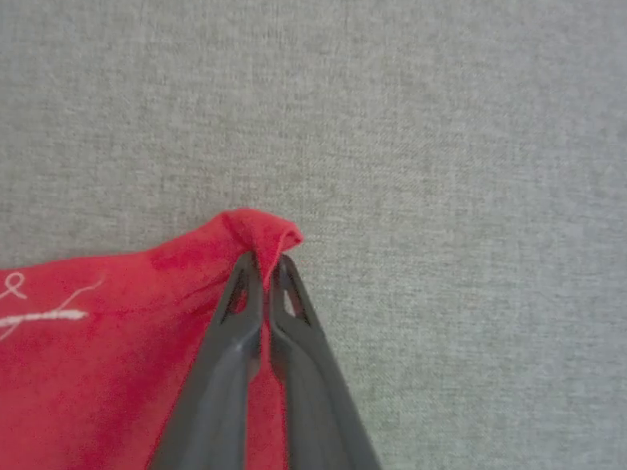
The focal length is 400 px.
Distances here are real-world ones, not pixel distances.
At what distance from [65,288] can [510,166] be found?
14.2 cm

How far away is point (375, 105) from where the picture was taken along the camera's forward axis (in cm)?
13.0

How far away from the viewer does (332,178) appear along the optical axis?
0.123m

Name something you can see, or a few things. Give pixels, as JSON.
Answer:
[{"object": "loose white thread", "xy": [41, 317]}]

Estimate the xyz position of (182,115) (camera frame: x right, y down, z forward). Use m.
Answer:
(-0.039, -0.036, 0.114)

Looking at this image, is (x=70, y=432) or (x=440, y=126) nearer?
(x=70, y=432)

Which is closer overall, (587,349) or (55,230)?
(55,230)

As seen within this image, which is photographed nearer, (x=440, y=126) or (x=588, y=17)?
(x=440, y=126)

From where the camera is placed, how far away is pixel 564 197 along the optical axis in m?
0.143

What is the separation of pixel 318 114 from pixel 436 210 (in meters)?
0.047

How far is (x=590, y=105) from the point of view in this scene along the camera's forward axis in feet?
0.492

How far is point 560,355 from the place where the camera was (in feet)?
0.450

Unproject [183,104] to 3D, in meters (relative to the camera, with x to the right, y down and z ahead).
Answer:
(-0.039, -0.040, 0.114)

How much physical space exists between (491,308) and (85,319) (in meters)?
0.120

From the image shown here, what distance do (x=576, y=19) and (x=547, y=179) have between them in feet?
0.209

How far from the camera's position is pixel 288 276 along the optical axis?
9.5 cm

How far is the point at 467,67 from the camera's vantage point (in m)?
0.139

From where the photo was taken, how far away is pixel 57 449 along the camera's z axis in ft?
0.315
